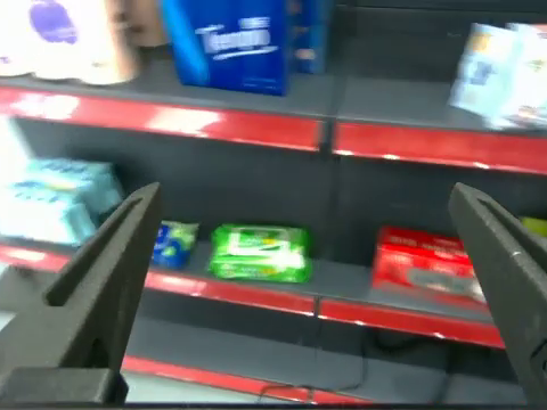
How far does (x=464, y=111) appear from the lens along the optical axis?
1.527 feet

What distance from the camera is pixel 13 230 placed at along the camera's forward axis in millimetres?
879

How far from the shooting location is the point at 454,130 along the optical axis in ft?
1.430

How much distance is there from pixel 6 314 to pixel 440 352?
151.6 cm

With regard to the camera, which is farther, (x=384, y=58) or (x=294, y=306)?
(x=294, y=306)

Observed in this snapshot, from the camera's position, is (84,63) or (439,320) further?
(439,320)

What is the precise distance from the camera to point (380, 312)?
27.77 inches

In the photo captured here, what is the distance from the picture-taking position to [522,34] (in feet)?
1.268

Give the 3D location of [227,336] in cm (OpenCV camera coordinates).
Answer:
(-13.5, 38.2, 105.4)

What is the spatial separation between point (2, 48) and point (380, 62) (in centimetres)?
57.0

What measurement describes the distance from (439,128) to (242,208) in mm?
640

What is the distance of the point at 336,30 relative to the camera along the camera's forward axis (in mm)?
674

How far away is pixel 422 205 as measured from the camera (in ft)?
2.843

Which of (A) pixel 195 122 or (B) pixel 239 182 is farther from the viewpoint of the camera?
(B) pixel 239 182

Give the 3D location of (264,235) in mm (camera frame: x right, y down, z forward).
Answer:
(-19, 65, 764)

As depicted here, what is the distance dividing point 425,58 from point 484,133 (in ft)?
0.736

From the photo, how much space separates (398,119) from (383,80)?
0.117 m

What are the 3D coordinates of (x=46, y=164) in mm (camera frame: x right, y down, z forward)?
(-558, -98, 906)

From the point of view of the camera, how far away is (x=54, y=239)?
0.855m

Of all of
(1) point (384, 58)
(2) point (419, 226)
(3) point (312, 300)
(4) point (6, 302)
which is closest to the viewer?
(1) point (384, 58)

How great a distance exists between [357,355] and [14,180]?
979mm

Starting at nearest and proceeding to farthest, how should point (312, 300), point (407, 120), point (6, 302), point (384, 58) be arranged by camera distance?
point (407, 120), point (384, 58), point (312, 300), point (6, 302)

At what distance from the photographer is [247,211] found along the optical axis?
3.293ft
